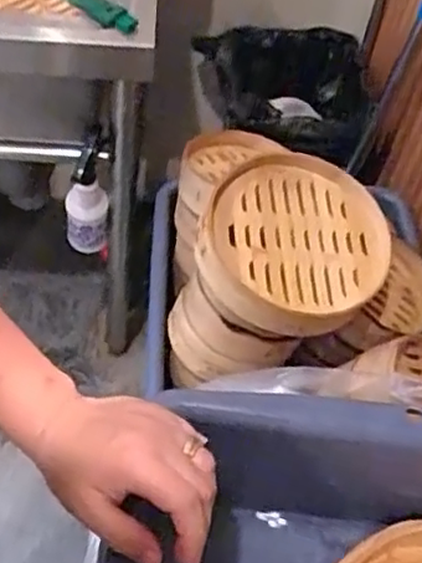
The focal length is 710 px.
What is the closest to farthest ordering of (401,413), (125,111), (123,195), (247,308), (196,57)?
(401,413) < (247,308) < (125,111) < (123,195) < (196,57)

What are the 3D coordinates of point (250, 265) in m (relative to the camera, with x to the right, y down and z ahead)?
(0.040, -0.017, 0.753)

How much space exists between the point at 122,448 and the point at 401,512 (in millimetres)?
252

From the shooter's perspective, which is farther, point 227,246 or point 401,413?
point 227,246

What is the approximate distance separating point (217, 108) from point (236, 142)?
37.4 cm

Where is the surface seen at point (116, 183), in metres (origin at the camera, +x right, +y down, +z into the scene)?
(-0.146, -0.150, 1.081)

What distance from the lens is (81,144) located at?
3.371 ft

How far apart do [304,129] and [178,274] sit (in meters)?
0.382

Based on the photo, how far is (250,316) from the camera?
29.40 inches

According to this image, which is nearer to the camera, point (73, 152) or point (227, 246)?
point (227, 246)

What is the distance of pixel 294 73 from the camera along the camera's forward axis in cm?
138.3

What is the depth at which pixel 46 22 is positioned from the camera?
2.858 ft

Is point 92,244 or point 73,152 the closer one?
point 73,152

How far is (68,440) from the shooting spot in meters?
0.387

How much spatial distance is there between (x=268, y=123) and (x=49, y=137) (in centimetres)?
41.6

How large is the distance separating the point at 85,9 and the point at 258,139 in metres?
0.277

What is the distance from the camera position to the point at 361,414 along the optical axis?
0.464 metres

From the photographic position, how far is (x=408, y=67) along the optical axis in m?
1.092

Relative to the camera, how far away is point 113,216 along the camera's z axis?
114.6cm

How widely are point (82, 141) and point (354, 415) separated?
27.15 inches

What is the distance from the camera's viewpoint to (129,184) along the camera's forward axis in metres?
1.096

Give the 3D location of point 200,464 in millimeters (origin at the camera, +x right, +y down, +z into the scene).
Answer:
(-6, 103, 400)

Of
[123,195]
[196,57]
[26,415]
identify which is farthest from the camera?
[196,57]
